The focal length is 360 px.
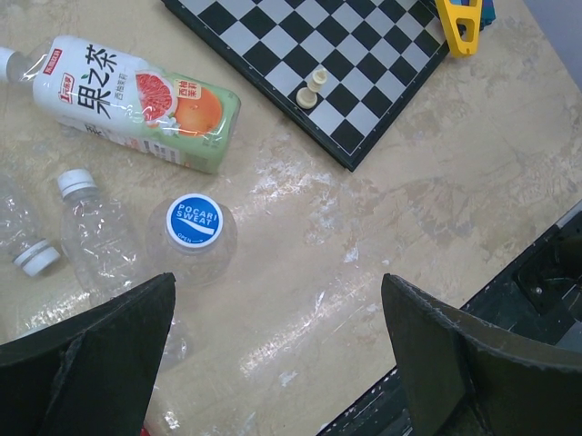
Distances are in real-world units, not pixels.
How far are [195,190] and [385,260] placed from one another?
0.812 feet

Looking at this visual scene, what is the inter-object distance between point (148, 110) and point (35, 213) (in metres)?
0.156

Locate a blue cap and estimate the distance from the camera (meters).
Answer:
(193,221), 0.184 meters

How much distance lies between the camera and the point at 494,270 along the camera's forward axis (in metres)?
0.497

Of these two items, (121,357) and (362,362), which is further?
(362,362)

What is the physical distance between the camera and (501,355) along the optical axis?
0.212 ft

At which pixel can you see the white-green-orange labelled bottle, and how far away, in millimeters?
(137, 101), 320 millimeters

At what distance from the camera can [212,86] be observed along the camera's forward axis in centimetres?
34.7

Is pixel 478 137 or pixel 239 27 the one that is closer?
pixel 239 27

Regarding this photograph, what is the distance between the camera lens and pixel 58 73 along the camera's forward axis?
1.000ft

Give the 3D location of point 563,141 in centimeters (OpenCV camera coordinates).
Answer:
(45.1, -13.5, 59.3)

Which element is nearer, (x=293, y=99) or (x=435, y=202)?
(x=293, y=99)

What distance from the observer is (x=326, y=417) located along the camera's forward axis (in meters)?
0.391

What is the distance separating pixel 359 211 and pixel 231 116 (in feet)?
0.660

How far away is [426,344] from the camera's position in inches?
3.84

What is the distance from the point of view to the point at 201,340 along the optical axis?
1.215 feet

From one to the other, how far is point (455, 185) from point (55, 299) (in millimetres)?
506

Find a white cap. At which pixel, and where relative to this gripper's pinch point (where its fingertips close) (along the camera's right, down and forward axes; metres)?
(77, 182), offset (-0.201, -0.061, 0.187)

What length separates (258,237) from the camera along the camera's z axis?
41.0 centimetres

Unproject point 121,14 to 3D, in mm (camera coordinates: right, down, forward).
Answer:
(-208, -244, 414)
